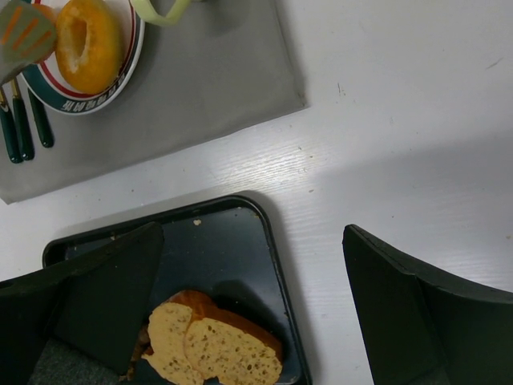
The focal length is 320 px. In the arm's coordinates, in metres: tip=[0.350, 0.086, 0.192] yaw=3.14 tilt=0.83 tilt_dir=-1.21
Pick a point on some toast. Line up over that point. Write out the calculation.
Toast: pixel (228, 349)
Spot straight below the gripper: (323, 191)
Error right in the picture ≈ -0.089 m
Error up in the picture ≈ -0.167 m
Picture right, in the arm's axes = (cos(yaw), sin(yaw)) = (cos(3.14), sin(3.14)) = (-1.000, 0.002)
Picture up, in the arm's axes = (-sin(yaw), cos(yaw)) = (-0.002, -1.000)
Move = error right * picture right + error up * picture up = -0.089 * (-1.000, 0.002) + (-0.167) * (-0.002, -1.000) = (0.089, 0.167) m
New position = tip + move = (0.350, 0.086) + (0.089, 0.167) = (0.439, 0.253) m
Length of the move = sqrt(0.089^2 + 0.167^2) = 0.189 m
Lined up to begin with (within 0.02 m)? 0.189 >= 0.02, so no
